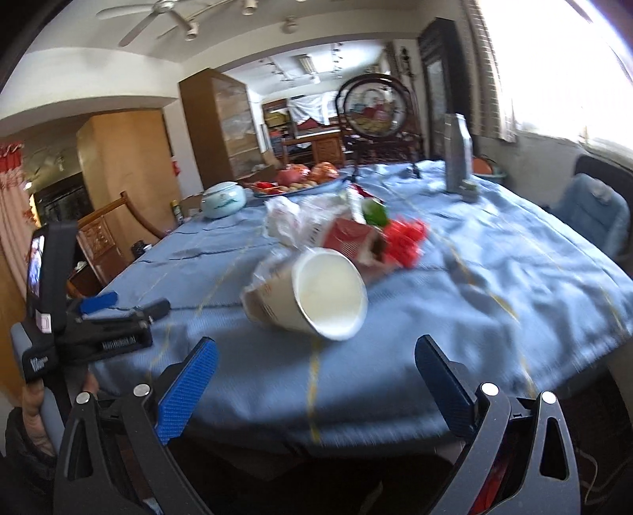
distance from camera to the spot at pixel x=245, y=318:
23.0 cm
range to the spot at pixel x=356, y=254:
23.5 cm
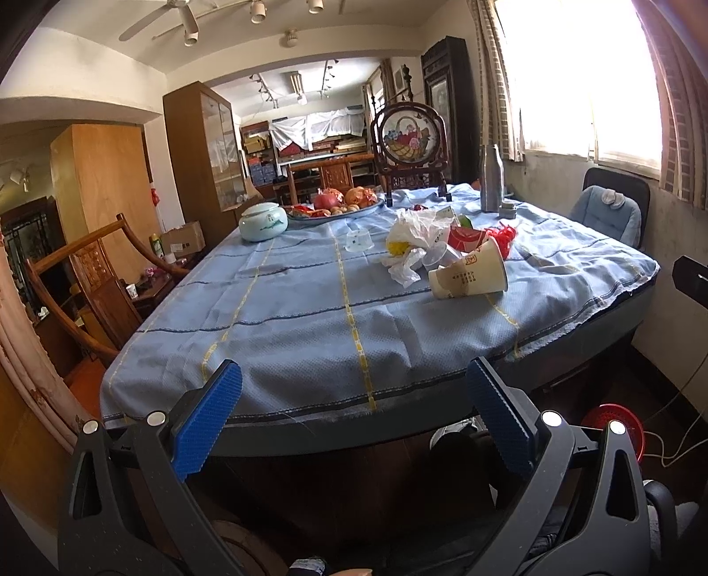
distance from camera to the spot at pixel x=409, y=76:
220.4 cm
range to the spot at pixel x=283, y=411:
21.2 cm
